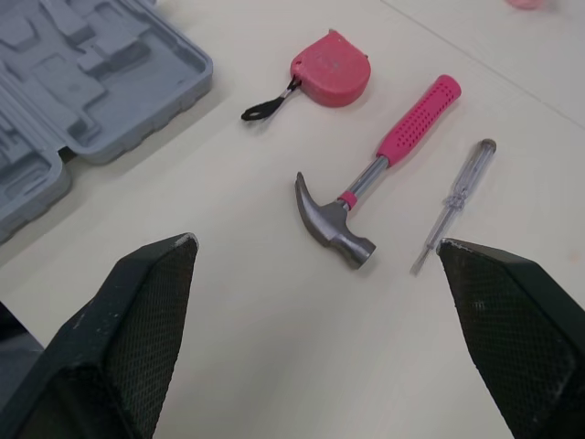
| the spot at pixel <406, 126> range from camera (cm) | 26.5 |
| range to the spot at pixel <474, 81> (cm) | 30.1 |
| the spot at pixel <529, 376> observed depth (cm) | 6.6 |
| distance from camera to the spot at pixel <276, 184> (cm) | 24.9 |
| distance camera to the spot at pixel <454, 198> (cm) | 25.5 |
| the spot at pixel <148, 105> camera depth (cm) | 25.9 |
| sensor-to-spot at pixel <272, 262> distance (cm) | 22.8 |
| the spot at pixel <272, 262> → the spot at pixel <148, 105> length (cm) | 14.7 |
